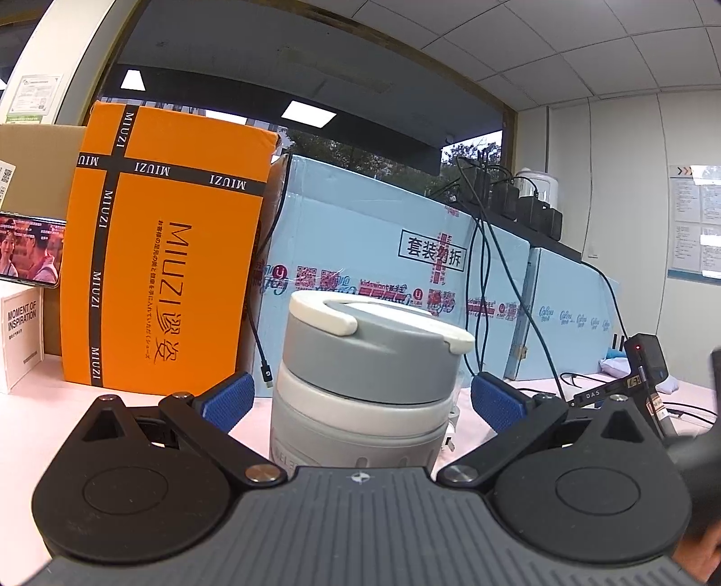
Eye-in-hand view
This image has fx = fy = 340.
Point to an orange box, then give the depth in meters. (167, 253), 0.28 m
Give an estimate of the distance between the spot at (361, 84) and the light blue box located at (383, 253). 3.11 m
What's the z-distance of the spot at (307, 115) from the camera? 3.40 m
